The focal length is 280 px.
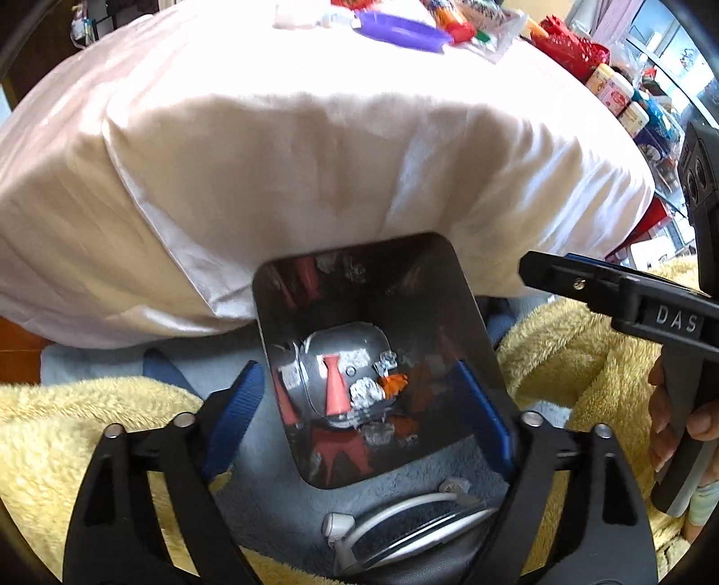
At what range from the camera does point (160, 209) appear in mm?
130

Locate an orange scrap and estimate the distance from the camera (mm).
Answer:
(393, 384), 395 mm

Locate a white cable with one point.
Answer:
(404, 506)

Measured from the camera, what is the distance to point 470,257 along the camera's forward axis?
295mm

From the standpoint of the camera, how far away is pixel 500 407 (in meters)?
0.080

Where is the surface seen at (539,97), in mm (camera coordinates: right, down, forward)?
(151, -163, 154)

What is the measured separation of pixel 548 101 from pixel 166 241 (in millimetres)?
328

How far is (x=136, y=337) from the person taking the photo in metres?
0.251

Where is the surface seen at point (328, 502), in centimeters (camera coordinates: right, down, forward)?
(-5.0, 33.7, 34.1)

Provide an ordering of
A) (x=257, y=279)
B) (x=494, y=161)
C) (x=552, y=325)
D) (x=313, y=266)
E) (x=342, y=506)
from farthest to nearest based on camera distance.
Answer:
(x=342, y=506) → (x=552, y=325) → (x=313, y=266) → (x=257, y=279) → (x=494, y=161)

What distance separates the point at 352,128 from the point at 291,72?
4.3 centimetres

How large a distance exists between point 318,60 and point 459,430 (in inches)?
11.03

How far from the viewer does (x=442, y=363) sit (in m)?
0.310

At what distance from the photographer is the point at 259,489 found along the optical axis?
33.0cm

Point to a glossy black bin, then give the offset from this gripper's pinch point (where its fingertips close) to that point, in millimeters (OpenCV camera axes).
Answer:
(431, 279), offset (79, -46, 171)

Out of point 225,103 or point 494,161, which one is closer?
point 225,103

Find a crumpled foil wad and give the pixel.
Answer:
(366, 391)

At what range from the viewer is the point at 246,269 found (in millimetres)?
222

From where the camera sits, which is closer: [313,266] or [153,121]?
[153,121]

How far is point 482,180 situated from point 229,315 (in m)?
0.262

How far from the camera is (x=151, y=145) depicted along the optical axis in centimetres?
9.2
